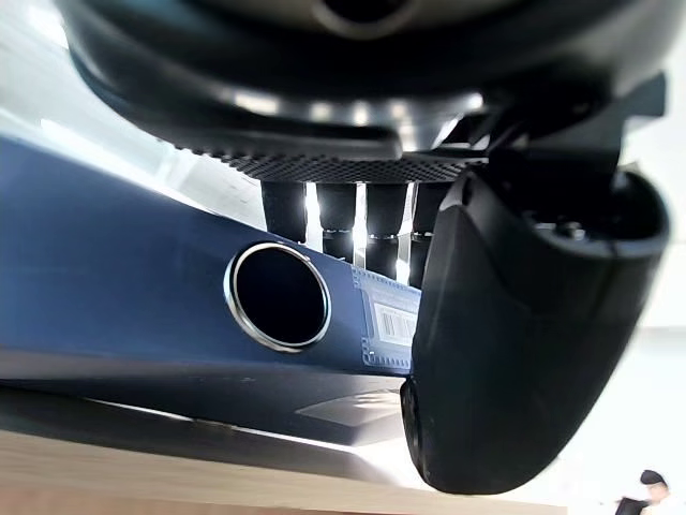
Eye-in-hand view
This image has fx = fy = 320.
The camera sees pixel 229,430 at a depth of 0.12m.
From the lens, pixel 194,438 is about 0.11m away.
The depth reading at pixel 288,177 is 0.08m.
